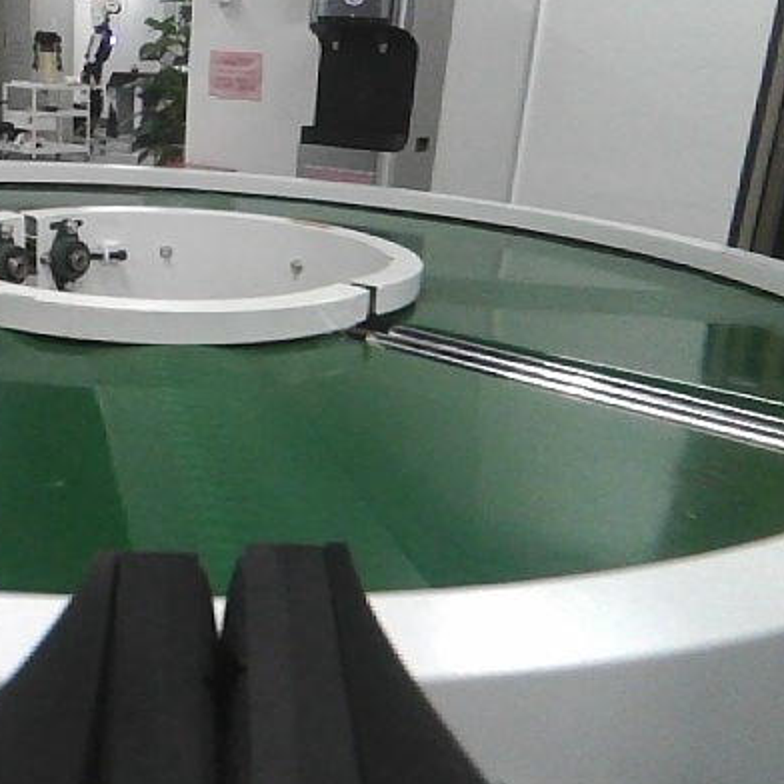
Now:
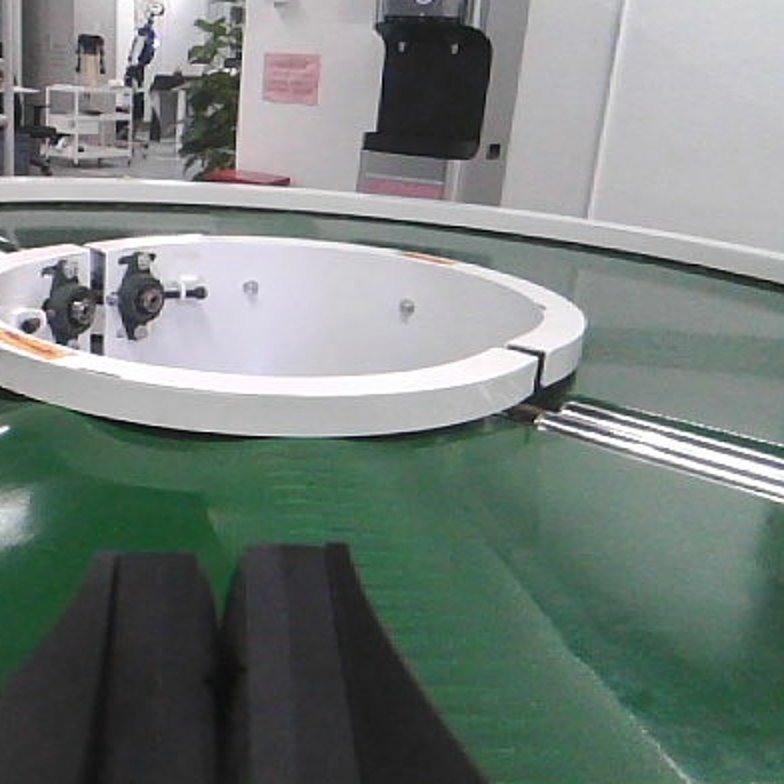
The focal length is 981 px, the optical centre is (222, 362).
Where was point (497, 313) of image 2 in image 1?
[358, 265]
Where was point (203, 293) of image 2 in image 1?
[123, 255]
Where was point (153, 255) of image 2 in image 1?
[79, 221]
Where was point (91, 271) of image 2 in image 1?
[25, 234]
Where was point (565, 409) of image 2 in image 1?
[392, 331]
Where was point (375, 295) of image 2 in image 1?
[270, 256]
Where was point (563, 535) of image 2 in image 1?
[353, 402]
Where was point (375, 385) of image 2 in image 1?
[233, 305]
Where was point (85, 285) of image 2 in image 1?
[19, 245]
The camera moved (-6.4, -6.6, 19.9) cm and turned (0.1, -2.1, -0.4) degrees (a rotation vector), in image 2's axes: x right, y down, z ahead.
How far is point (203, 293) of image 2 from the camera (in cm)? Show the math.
In image 1: (123, 255)
Lens distortion: small
With the camera's turn undone = (123, 255) rotated by (-0.1, 2.1, 0.4) degrees = (160, 256)
Parallax in x = 160 - 203 = -43 px
Pixels from centre = 160 - 222 = -62 px
Depth = (focal length * move right - pixels from centre * move ahead) / parallax = (981 * (-6.4) - (-62) * 19.9) / (-43) = (-6278.4 - (-1233.8)) / (-43) = -5044.6 / (-43) = 117.3 cm
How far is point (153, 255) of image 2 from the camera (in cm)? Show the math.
In image 1: (79, 221)
Lens distortion: small
With the camera's turn undone = (79, 221) rotated by (-0.1, 2.1, 0.4) degrees = (117, 223)
Parallax in x = 117 - 153 = -36 px
Pixels from centre = 117 - 222 = -105 px
Depth = (focal length * move right - pixels from centre * move ahead) / parallax = (981 * (-6.4) - (-105) * 19.9) / (-36) = (-6278.4 - (-2089.5)) / (-36) = -4188.9 / (-36) = 116.4 cm
